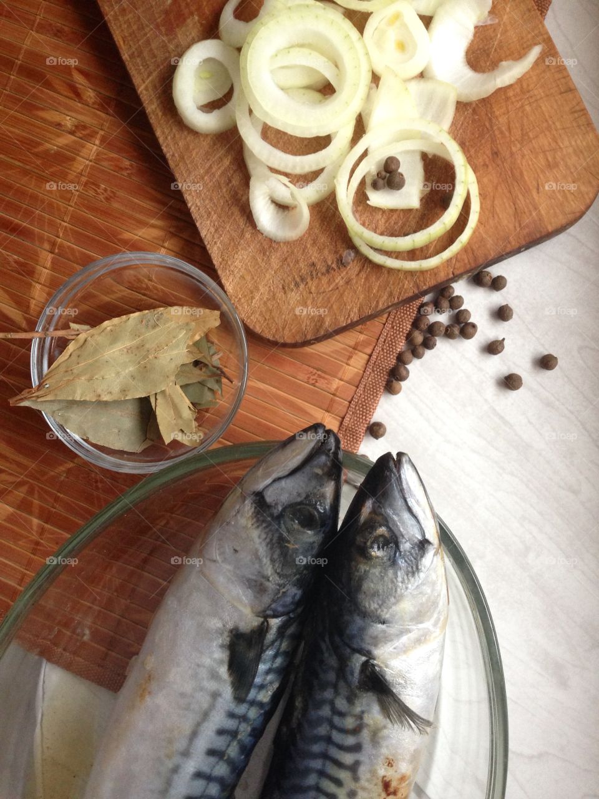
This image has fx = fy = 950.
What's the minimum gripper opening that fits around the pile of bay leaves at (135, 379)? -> Best guess: 4.7cm.
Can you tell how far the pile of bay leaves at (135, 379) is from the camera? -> Maybe 34.2cm.
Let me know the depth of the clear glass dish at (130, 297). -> The camera is 37.5cm from the clear glass dish at (130, 297).
